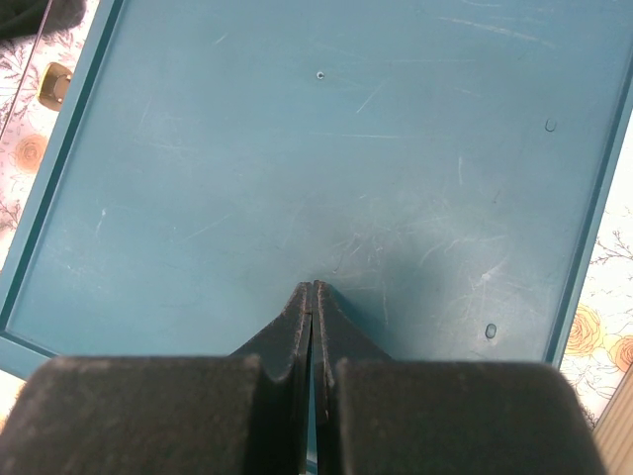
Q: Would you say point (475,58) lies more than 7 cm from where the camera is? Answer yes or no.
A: Yes
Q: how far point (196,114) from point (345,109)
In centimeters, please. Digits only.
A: 7
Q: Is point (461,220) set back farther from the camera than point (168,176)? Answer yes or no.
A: No
